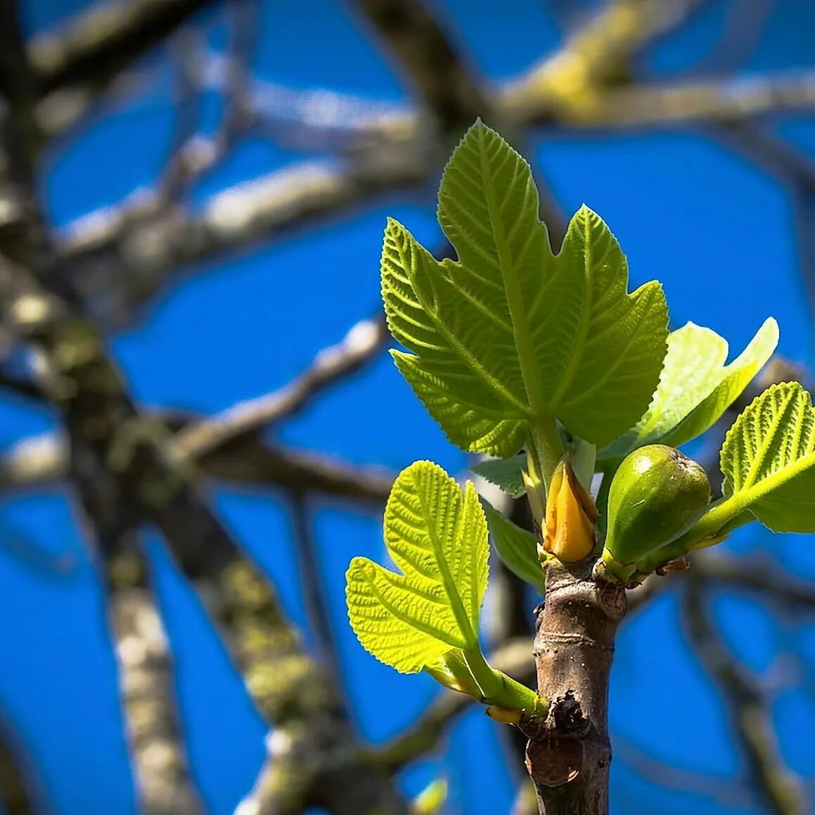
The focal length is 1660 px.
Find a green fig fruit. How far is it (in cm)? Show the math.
Position in the image: (651, 505)
Edges: (607, 572), (683, 455)
Span in pixels = sqrt((683 - 607)**2 + (572 - 455)**2) = 140 px
Physical span ~ 1.7 cm
Distance = focal length * physical span / span in pixels = 1660 * 1.7 / 140 = 20.2 cm
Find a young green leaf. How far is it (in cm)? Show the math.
Position in the image: (517, 312)
Edges: (442, 180), (610, 439)
Span in pixels = sqrt((610 - 442)**2 + (439 - 180)**2) = 309 px
Physical span ~ 4.0 cm
Distance = focal length * physical span / span in pixels = 1660 * 4.0 / 309 = 21.5 cm
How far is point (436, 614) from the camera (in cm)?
20.2
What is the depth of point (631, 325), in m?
0.213
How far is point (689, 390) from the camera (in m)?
0.238
